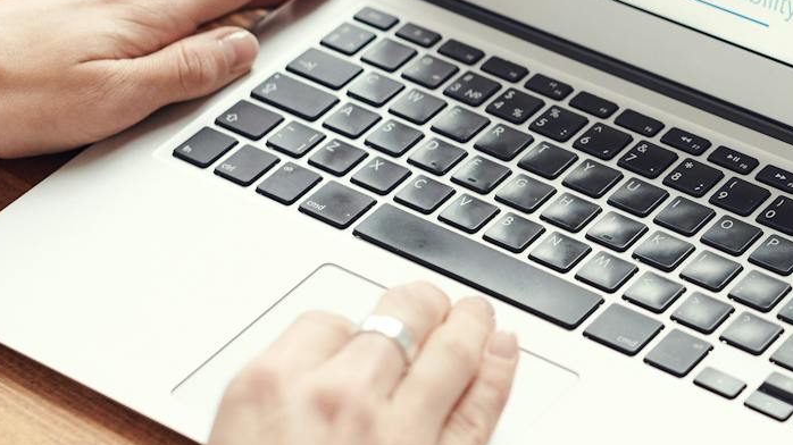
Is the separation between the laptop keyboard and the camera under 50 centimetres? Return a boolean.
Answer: false
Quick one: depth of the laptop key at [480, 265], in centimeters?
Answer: 90.4
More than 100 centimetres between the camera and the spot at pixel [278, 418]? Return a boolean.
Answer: false
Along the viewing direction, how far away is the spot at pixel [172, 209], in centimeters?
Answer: 92.4
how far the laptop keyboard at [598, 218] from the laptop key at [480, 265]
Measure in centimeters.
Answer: 4.2
